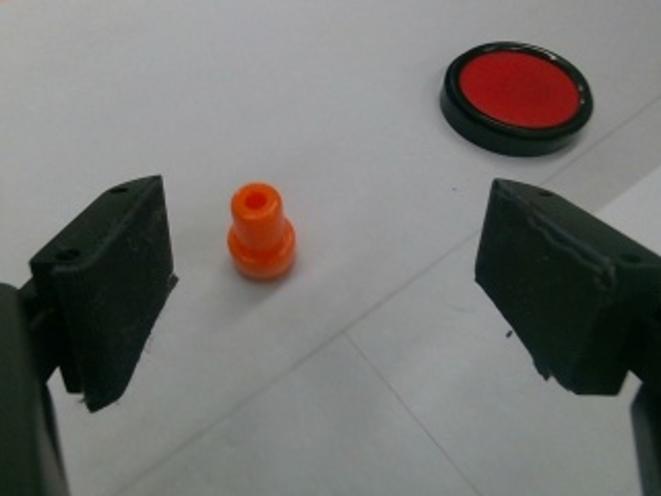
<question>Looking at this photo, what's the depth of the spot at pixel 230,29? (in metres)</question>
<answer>I'd say 0.251 metres.</answer>
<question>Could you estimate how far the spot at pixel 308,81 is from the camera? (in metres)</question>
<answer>That's 0.232 metres.</answer>
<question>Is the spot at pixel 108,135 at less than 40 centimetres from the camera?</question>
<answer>yes</answer>
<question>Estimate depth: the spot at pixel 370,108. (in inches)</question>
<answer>The depth is 8.8 inches.</answer>
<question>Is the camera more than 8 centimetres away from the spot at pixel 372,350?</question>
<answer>yes</answer>
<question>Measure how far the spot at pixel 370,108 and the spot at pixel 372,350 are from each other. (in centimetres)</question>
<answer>My estimate is 12.4 centimetres.</answer>
